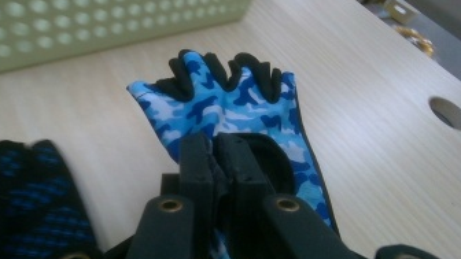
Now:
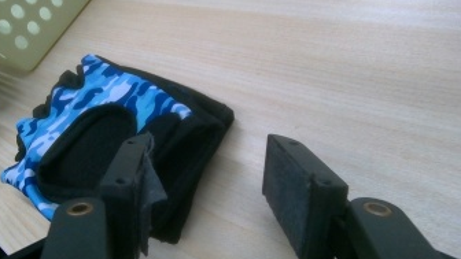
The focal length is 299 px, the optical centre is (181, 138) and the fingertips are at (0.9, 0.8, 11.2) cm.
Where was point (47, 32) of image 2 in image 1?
[34, 55]
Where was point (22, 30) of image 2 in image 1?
[11, 43]
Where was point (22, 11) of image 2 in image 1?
[24, 30]
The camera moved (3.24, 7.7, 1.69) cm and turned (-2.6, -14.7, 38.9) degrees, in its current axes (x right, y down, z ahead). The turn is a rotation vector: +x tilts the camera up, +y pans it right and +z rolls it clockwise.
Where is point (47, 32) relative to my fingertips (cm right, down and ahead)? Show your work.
In image 1: (34, 55)
Lens distortion: small
Without the rotation = (34, 55) rotated by (2.6, 14.7, -38.9) degrees = (94, 128)
Disparity in y = 128 − 32 = 96 px
Pixels from centre = 128 − 138 = -10 px
Depth = (focal length × move down − pixels from centre × move ahead) / disparity = (299 × 7.7 − (-10) × 1.69) / 96 = (2302.3 − (-16.9)) / 96 = 2319.2 / 96 = 24.2 cm
Right of the camera = (x − centre x) × depth / focal length = (47 − 181) × 24.2 / 299 = -10.8 cm
Down from the camera = (y − centre y) × depth / focal length = (32 − 138) × 24.2 / 299 = -8.6 cm
Offset = (right, down, depth) − fingertips = (-10.8, -8.6, 24.2) − (0.9, 0.8, 11.2) = (-11.7, -9.4, 13.0) cm
Is that point where the fingertips would close? no
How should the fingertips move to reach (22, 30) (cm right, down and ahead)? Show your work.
In image 1: (11, 43)
Lens distortion: small
Without the rotation = (11, 43) rotated by (2.6, 14.7, -38.9) degrees = (73, 132)
Disparity in y = 132 − 30 = 102 px
Pixels from centre = 132 − 138 = -6 px
Depth = (focal length × move down − pixels from centre × move ahead) / disparity = (299 × 7.7 − (-6) × 1.69) / 102 = (2302.3 − (-10.14)) / 102 = 2312.44 / 102 = 22.7 cm
Right of the camera = (x − centre x) × depth / focal length = (22 − 181) × 22.7 / 299 = -12.1 cm
Down from the camera = (y − centre y) × depth / focal length = (30 − 138) × 22.7 / 299 = -8.2 cm
Offset = (right, down, depth) − fingertips = (-12.1, -8.2, 22.7) − (0.9, 0.8, 11.2) = (-13.0, -9.0, 11.5) cm
Is that point where the fingertips would close? no
